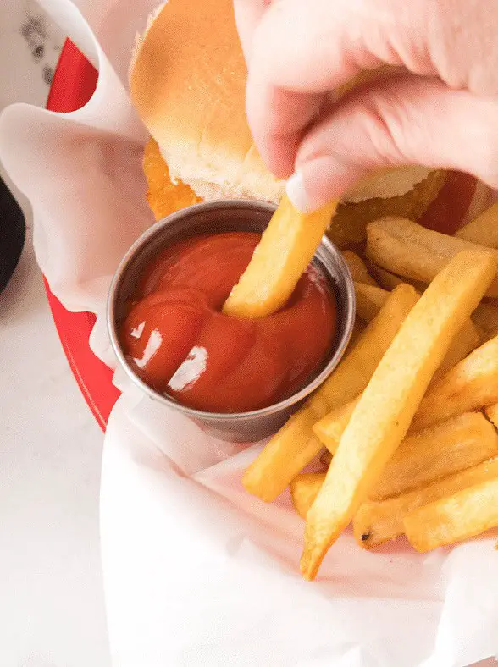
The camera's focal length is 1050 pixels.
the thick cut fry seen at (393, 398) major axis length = 3.3 in.
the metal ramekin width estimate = 2.4 in.
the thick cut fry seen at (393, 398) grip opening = 0.5 in.
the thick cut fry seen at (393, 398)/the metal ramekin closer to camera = The thick cut fry.
